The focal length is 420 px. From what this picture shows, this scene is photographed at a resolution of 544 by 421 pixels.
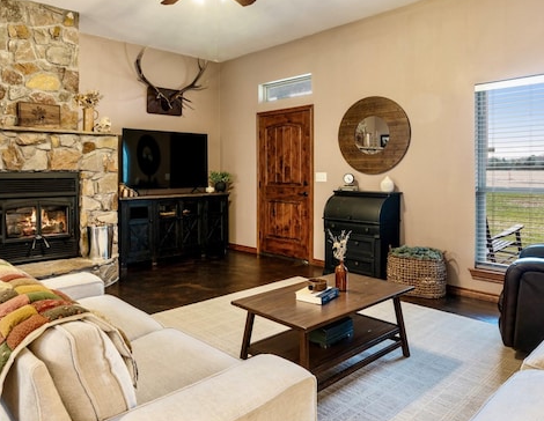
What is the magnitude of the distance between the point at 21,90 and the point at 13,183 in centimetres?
96

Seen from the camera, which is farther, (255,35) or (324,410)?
(255,35)

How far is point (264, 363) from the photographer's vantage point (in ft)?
4.37

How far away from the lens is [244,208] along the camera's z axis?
651 centimetres

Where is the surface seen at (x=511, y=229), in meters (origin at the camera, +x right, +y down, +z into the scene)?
(2.23, 0.18, 3.90)

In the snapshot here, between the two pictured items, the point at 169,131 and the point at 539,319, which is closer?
the point at 539,319

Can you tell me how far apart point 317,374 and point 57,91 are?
410 cm

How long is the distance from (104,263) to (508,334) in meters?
3.83

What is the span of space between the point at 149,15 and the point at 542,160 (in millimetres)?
4251

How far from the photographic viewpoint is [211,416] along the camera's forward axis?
107 centimetres

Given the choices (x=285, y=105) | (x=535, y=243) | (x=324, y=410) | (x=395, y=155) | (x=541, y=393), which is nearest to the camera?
(x=541, y=393)

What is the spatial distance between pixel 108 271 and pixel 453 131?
153 inches

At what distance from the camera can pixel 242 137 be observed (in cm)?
643

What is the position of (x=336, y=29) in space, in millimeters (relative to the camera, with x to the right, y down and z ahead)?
(785, -2212, 5014)

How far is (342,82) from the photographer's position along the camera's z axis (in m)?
5.02

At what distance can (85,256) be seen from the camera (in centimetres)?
477

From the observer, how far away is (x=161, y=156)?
5872 millimetres

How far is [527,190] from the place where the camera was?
12.4 ft

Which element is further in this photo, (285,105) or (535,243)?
(285,105)

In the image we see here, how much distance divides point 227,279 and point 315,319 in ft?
8.99

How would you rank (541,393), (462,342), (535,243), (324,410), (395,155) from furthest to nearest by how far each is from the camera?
(395,155) → (535,243) → (462,342) → (324,410) → (541,393)

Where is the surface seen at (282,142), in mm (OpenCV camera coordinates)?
(156, -943, 5819)

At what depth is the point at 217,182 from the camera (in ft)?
21.0
